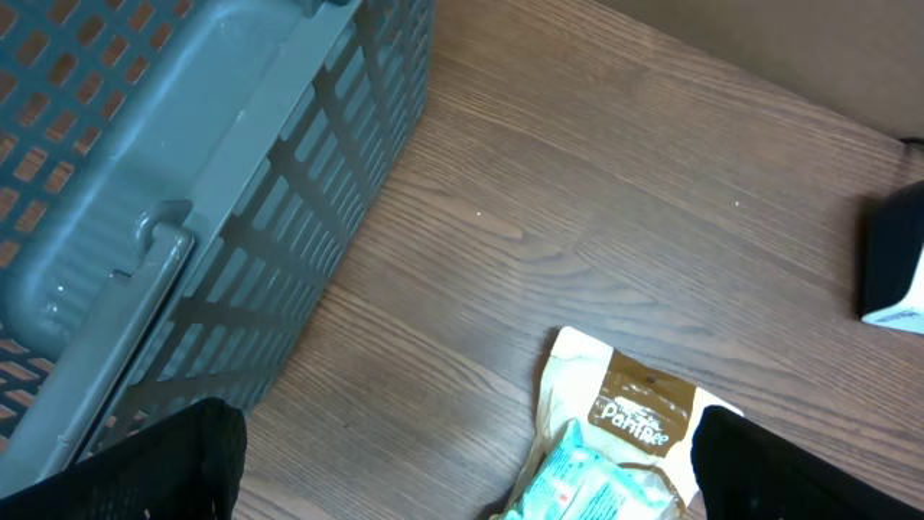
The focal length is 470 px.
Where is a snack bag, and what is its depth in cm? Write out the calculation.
Location: (621, 410)
Edge pixels: (538, 423), (693, 496)
Size in the image = √((693 − 538)² + (496 − 423)²) = 171 px
True size ≈ 12.7 cm
Depth = focal length × true size ÷ size in the image = 470 × 12.7 ÷ 171 = 34.9 cm
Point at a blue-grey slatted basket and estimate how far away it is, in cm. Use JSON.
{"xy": [210, 116], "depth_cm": 42.0}
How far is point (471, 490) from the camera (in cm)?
37.9
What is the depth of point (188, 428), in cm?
8.1
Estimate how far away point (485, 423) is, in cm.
39.0
